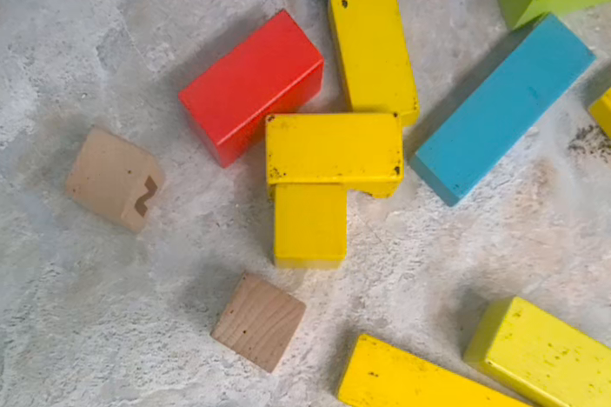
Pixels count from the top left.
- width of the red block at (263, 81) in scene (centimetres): 3.1
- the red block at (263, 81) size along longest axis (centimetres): 5.9
